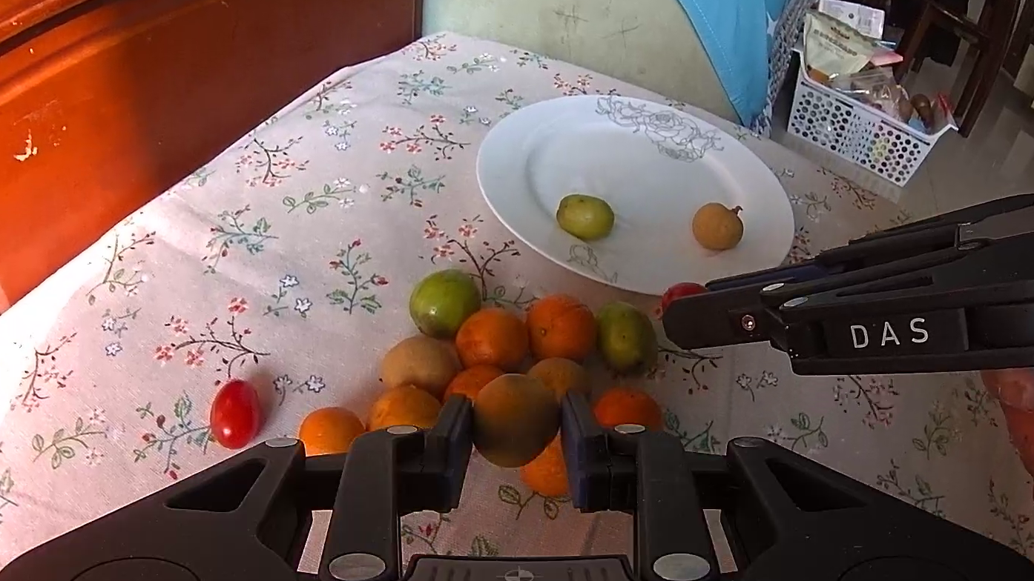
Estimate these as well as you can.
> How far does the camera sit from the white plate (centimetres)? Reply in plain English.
The distance from the camera to the white plate is 36.9 cm.
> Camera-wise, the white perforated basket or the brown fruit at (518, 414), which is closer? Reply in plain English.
Of the white perforated basket and the brown fruit at (518, 414), the one in front from the camera's view is the brown fruit.
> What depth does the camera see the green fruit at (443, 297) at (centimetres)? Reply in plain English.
The camera is separated from the green fruit at (443, 297) by 23.8 cm.
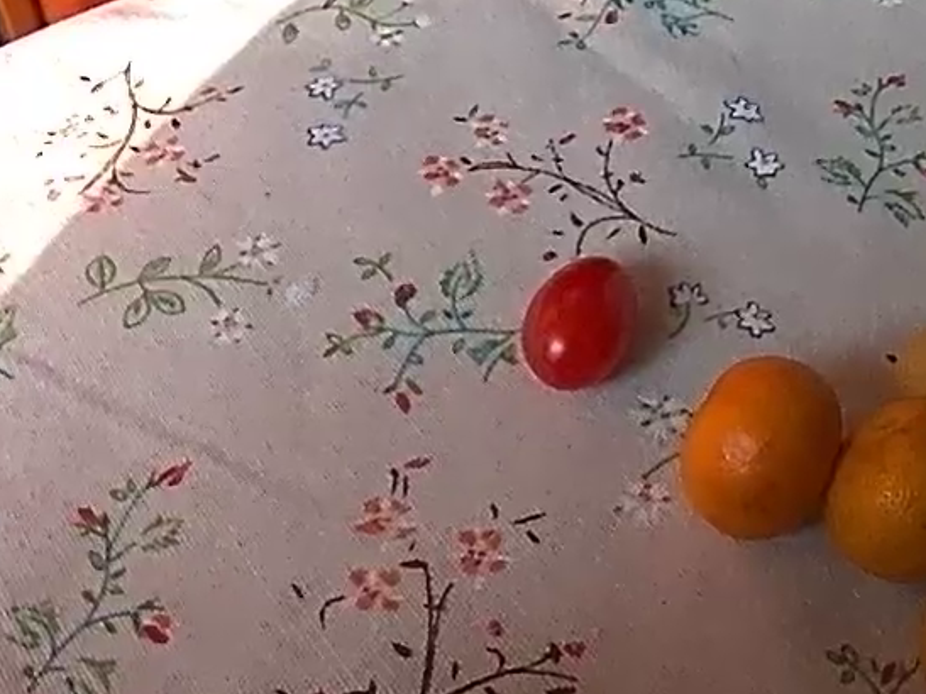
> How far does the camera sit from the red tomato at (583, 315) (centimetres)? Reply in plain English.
The distance from the camera to the red tomato at (583, 315) is 24.0 cm.
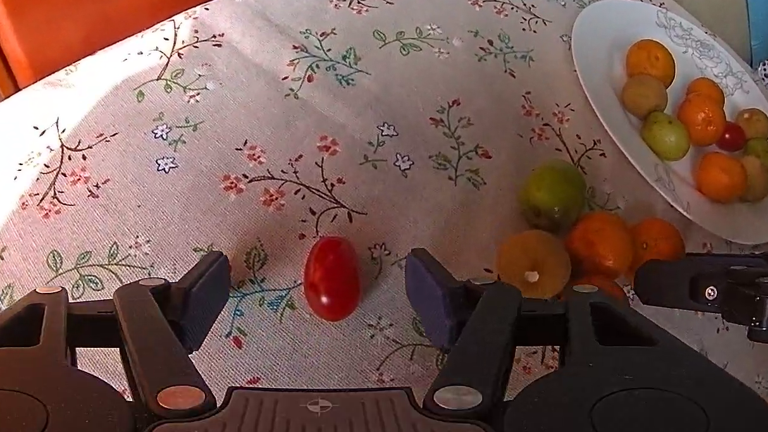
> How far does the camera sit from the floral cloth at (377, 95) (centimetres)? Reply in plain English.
The distance from the camera to the floral cloth at (377, 95) is 23.2 cm.
